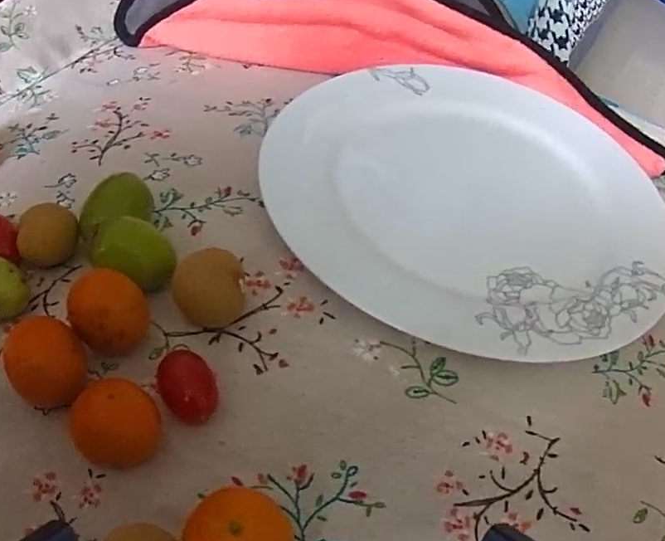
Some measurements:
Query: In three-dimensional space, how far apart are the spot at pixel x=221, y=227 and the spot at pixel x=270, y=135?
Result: 0.056 metres
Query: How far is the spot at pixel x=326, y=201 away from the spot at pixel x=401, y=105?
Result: 0.093 metres
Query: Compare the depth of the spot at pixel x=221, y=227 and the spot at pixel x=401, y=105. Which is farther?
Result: the spot at pixel x=401, y=105
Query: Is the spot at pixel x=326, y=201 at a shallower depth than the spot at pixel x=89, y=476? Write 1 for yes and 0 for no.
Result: 0
